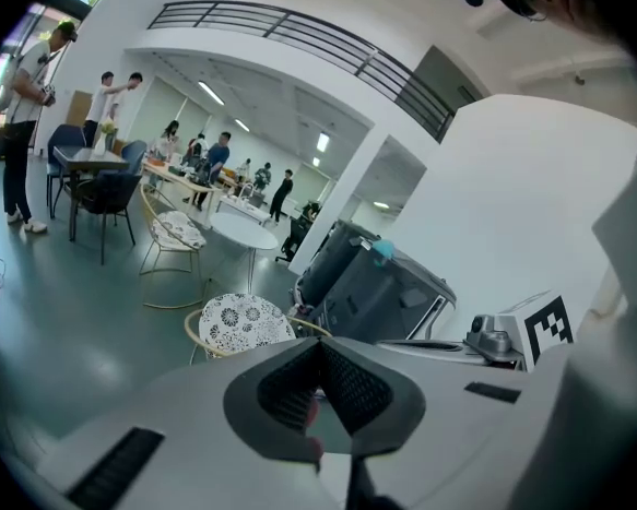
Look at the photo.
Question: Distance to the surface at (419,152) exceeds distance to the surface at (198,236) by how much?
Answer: 0.91 meters

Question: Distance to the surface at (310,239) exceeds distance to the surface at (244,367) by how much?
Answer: 2.34 meters

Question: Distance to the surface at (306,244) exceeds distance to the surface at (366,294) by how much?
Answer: 1.58 meters

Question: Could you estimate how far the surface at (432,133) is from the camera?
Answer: 1.95 meters

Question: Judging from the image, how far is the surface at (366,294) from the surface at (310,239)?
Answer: 1.66 meters

